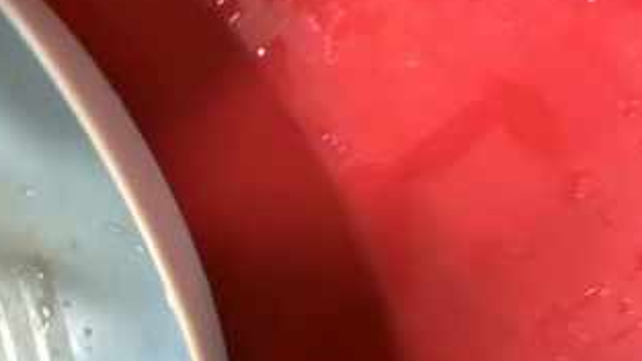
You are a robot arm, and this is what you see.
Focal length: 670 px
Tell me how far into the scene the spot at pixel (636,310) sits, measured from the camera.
I'd say 77 millimetres.
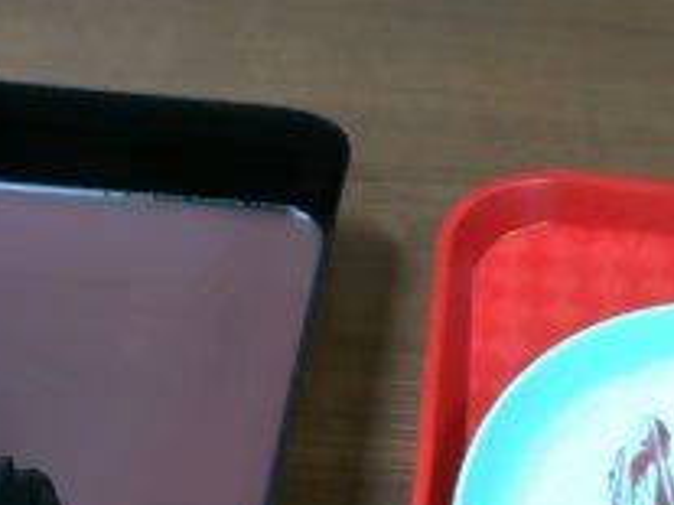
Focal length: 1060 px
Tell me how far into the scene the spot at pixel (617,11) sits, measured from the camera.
I'd say 533 millimetres.
